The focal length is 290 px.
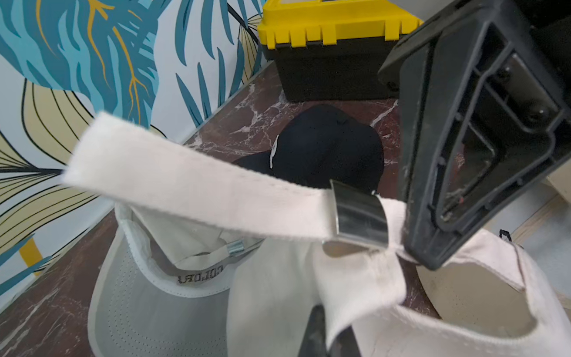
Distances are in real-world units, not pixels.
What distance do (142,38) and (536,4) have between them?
0.579 meters

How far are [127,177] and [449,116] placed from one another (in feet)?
0.304

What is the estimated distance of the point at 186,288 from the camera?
14.60 inches

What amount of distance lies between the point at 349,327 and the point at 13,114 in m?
0.530

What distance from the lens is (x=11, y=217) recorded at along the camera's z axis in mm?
473

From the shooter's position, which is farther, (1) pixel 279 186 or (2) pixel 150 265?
(2) pixel 150 265

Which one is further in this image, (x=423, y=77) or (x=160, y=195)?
(x=423, y=77)

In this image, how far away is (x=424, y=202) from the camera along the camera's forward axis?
0.093m

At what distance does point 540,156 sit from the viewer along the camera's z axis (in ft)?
0.309

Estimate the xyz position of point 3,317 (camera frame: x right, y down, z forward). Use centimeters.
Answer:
(-36.6, 16.8, 46.5)

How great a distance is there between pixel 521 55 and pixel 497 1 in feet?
0.062

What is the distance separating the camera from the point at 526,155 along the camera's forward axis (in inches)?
3.93

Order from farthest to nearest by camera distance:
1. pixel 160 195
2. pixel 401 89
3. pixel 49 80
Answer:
pixel 49 80 > pixel 401 89 > pixel 160 195

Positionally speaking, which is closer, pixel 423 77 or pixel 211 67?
pixel 423 77

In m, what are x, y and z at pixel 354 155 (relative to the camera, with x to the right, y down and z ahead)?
(0.086, -0.027, 0.351)

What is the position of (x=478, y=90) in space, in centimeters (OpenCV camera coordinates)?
(6.5, -2.8, 8.8)

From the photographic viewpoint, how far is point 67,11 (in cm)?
44.4

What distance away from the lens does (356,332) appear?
105 mm

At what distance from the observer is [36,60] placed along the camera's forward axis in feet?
1.437

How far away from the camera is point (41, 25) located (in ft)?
1.409

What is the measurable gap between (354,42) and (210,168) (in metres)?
0.455

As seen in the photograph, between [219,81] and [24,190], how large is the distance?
370 mm

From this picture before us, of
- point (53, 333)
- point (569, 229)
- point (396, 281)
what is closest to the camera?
point (396, 281)
